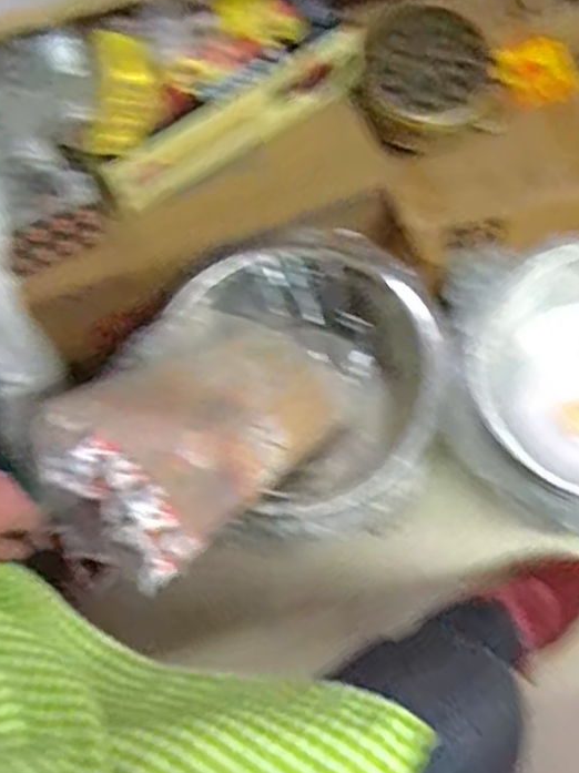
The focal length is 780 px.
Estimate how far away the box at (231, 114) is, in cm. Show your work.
Opposite edges: (109, 196), (362, 45)
Actual size ≈ 30.5 cm
Size in the image = √((362 - 109)² + (196 - 45)²) = 295 px
Depth = focal length · actual size / size in the image = 780 · 30.5 / 295 = 80.6 cm
